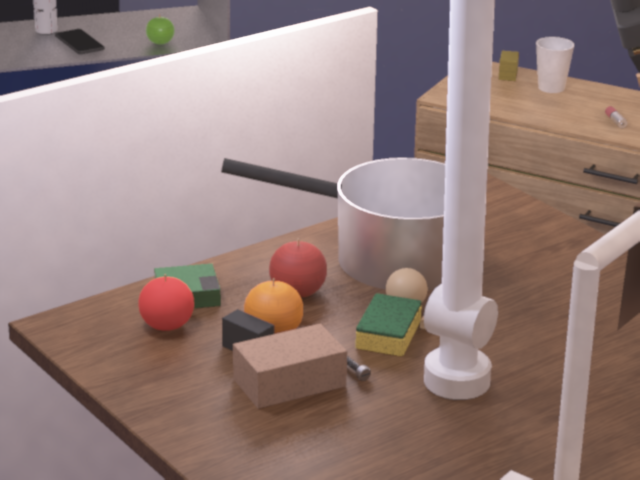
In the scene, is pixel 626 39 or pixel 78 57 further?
pixel 78 57

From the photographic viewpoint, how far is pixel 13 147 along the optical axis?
8.346 ft

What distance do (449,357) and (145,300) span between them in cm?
41.5

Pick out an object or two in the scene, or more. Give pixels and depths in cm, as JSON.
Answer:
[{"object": "ball", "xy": [407, 284], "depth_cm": 230.2}, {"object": "bolt", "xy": [359, 370], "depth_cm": 216.3}]

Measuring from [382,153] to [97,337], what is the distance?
243.9 cm

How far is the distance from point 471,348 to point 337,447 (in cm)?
21.9

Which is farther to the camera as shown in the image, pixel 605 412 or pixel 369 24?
pixel 369 24

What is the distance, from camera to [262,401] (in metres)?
2.108

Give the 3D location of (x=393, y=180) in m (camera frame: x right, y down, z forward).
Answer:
(0.108, -0.088, 2.514)

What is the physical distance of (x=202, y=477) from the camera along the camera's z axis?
77.92 inches

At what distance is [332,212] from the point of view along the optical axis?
299.4 centimetres

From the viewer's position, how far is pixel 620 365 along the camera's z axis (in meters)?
2.214

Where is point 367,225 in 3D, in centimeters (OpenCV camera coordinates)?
(6.6, -2.0, 235.3)

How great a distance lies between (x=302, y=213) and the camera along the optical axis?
295.1 cm

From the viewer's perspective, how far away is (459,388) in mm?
2122

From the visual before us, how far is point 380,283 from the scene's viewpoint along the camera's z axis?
238.4 cm

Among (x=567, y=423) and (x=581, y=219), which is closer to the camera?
(x=567, y=423)

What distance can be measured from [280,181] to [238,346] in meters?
0.355
